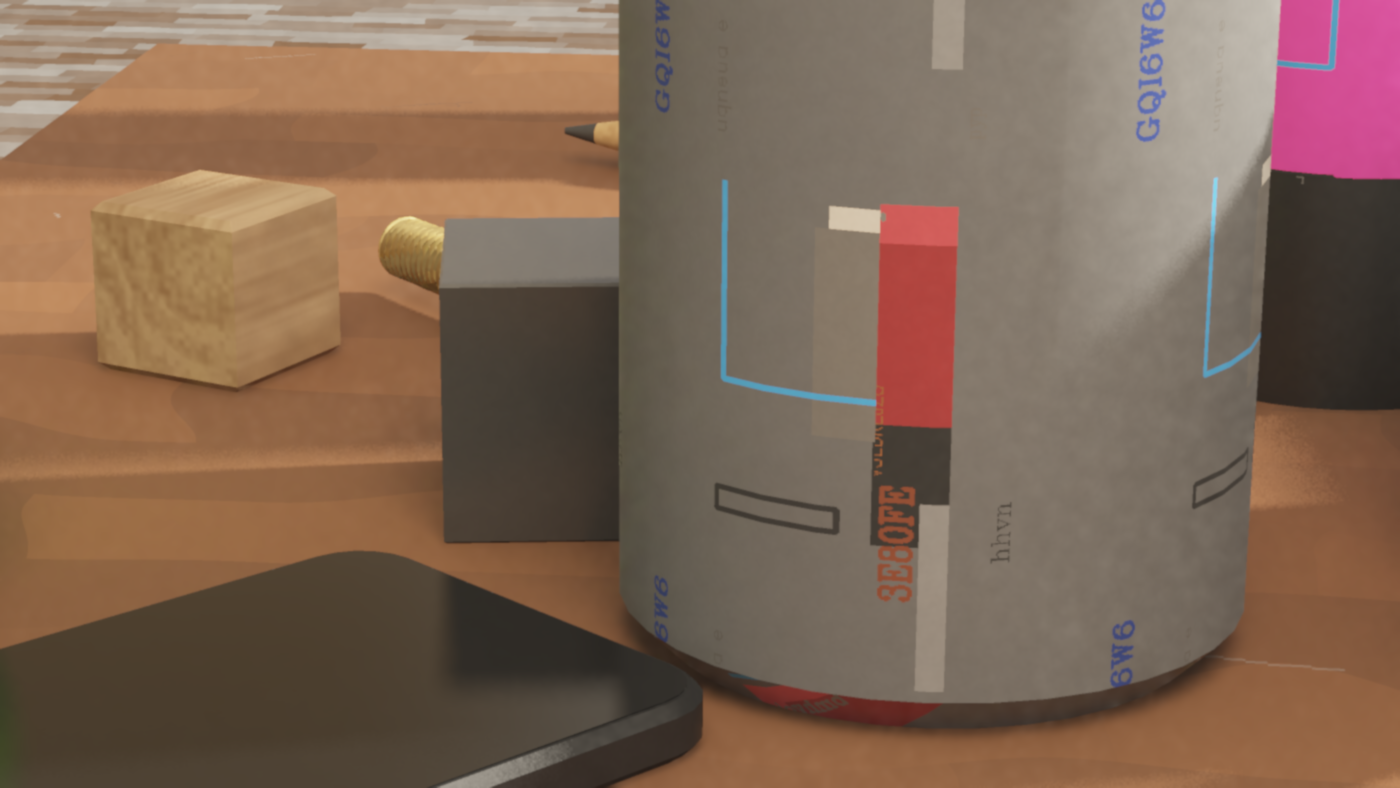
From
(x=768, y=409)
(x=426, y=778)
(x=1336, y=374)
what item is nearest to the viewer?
(x=426, y=778)

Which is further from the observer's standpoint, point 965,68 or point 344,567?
point 344,567

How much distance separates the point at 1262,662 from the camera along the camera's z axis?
43.0cm

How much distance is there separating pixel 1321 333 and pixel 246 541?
184mm

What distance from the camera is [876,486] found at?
0.39m

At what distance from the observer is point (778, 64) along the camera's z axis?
0.38 meters

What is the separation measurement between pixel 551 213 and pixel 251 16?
3.99 metres

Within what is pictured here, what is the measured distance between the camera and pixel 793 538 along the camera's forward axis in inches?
15.70

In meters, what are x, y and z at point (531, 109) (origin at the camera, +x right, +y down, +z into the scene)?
(-0.040, -0.068, 0.762)

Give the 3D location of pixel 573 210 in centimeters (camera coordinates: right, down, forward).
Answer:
(-2.6, -3.8, 66.7)

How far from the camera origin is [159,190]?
21.84 inches

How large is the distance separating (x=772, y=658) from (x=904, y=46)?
8.1 cm

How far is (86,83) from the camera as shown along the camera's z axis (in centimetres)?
412.4

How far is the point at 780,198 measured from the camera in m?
0.39

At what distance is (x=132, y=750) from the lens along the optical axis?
37.9 centimetres

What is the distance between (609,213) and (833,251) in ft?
0.93

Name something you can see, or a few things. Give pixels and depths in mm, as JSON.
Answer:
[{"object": "block", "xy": [530, 379], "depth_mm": 465}]

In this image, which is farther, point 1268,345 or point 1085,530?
point 1268,345
